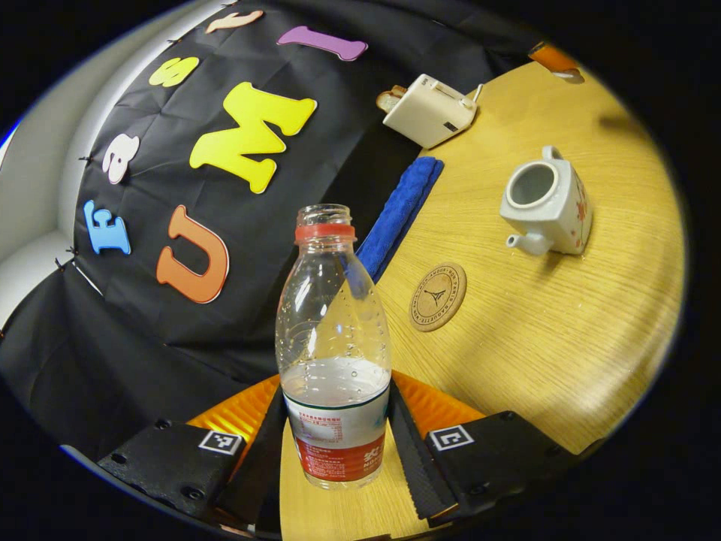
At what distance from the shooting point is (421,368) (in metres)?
0.231

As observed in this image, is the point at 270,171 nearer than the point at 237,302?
Yes

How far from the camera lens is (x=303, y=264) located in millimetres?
99

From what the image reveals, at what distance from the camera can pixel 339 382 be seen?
0.089 meters

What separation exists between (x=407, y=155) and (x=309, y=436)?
69.0 centimetres

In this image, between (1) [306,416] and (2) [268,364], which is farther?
(2) [268,364]

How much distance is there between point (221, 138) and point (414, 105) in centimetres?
51.8

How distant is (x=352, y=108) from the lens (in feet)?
1.646

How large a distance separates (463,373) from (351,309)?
0.157 metres

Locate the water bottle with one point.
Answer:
(333, 361)

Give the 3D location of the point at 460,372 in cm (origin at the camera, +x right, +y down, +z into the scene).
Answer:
(9.4, 10.4, 18.6)

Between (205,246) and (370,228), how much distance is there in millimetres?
479

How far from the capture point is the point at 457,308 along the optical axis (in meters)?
0.236

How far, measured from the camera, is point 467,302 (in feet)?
0.754

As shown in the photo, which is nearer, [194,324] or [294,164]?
[294,164]

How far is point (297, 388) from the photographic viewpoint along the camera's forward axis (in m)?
0.090

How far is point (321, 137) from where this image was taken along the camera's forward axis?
0.524 metres

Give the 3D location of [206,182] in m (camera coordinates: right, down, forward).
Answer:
(-0.430, -0.289, 0.532)
